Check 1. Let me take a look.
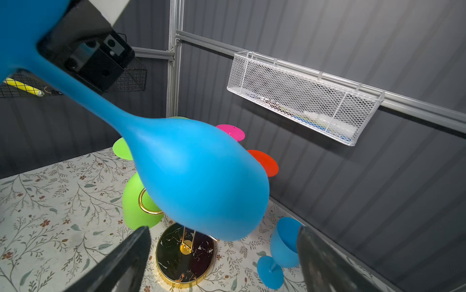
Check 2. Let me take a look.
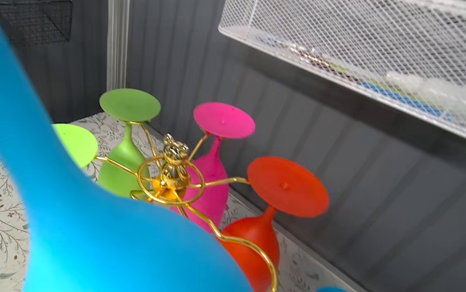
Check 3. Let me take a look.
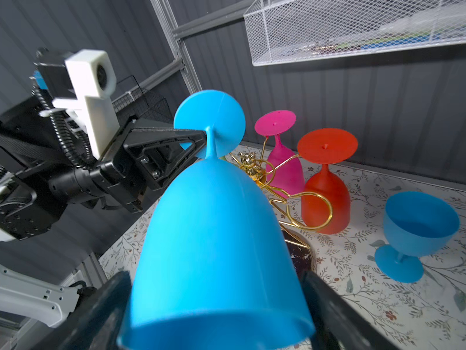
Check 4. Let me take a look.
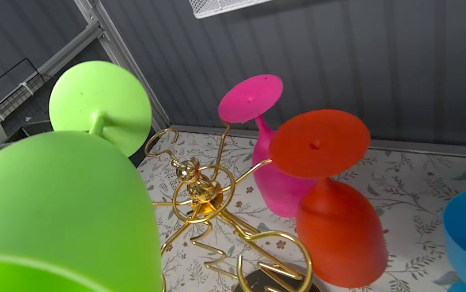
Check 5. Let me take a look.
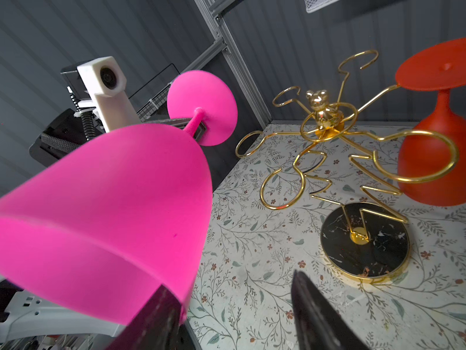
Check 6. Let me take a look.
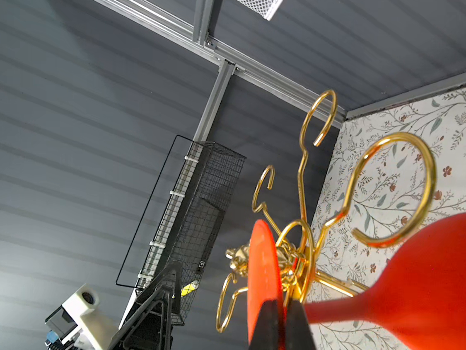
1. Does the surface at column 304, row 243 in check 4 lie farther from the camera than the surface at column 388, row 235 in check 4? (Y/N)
N
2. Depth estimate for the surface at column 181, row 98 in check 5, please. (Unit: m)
0.205
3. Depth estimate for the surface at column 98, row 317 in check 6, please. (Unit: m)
0.406
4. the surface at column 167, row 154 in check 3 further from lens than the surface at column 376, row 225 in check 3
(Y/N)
N
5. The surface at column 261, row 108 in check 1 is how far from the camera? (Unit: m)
0.633
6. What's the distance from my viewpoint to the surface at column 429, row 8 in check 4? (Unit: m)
0.488
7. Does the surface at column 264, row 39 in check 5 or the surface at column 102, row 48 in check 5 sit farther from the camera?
surface at column 264, row 39 in check 5
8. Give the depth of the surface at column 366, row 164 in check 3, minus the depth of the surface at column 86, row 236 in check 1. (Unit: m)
0.226
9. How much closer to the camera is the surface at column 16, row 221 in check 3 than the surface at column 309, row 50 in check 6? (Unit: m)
0.385
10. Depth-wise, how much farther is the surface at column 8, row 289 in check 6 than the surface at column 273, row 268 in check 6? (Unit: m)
0.623
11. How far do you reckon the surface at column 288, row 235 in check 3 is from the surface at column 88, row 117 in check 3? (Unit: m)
0.499
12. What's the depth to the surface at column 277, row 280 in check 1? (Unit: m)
0.436
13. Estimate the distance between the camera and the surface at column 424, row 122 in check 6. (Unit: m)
0.472
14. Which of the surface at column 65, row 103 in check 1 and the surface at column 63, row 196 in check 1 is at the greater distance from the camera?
surface at column 65, row 103 in check 1
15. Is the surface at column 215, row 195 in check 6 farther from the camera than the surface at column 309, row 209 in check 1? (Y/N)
Y
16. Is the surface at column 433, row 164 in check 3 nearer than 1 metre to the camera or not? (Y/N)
Y
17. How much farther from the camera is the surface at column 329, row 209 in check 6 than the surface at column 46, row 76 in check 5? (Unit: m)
0.200
